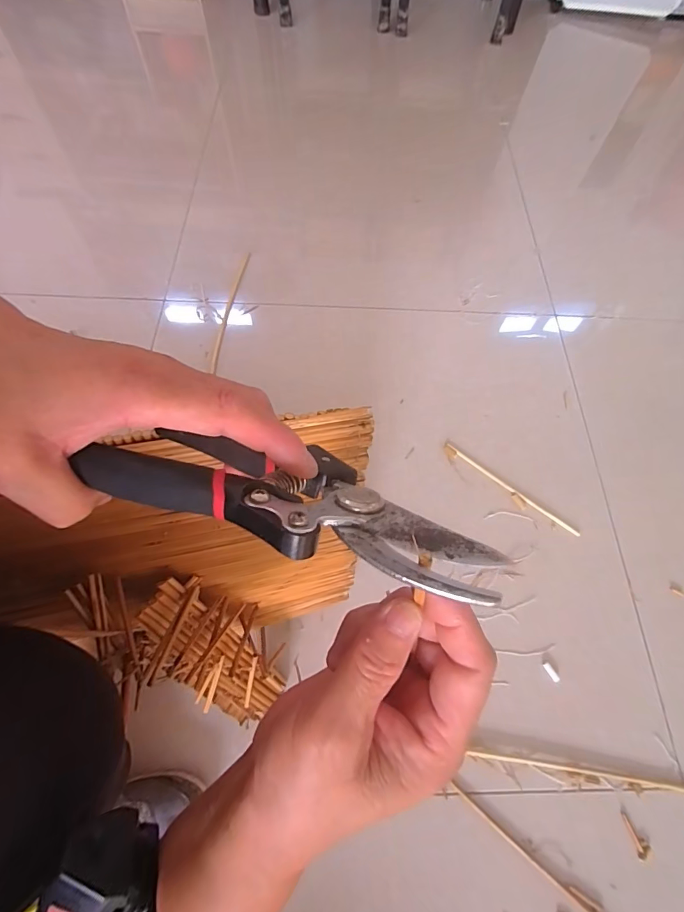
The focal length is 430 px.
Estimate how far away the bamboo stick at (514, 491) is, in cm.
72.9
